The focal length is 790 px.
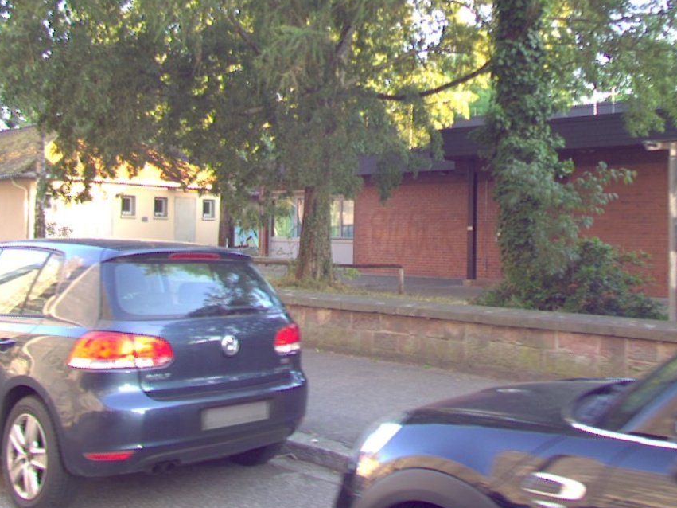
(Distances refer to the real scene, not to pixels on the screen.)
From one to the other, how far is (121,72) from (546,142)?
657cm

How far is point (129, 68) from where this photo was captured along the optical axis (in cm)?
1159

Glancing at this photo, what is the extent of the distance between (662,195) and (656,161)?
0.77 metres

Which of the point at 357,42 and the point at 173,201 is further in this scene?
the point at 173,201

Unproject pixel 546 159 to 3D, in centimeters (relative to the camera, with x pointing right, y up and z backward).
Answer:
(312, 137, -1182)

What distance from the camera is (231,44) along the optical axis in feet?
39.5

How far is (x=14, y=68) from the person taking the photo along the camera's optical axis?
32.3 ft

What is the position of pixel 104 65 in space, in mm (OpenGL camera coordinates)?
(-3068, 2403, -10338)

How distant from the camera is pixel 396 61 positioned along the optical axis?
21.9 meters

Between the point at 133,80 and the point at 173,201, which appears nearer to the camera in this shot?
the point at 133,80

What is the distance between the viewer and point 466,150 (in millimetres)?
19176

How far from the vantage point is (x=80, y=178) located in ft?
52.1

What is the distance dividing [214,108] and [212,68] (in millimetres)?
2086

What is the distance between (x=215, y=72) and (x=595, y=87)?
8.63 meters

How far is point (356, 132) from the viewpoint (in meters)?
10.3

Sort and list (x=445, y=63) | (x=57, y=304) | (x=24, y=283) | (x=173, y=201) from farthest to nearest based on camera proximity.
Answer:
(x=173, y=201)
(x=445, y=63)
(x=24, y=283)
(x=57, y=304)

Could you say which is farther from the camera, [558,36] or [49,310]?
[558,36]

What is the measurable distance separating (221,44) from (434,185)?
13465 mm

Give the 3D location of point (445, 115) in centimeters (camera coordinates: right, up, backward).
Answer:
(286, 362, -2102)

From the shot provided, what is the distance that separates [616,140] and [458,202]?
766 cm

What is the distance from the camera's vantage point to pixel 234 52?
12.6m

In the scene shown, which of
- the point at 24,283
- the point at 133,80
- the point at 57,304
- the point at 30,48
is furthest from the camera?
the point at 133,80

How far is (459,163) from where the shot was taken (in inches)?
807
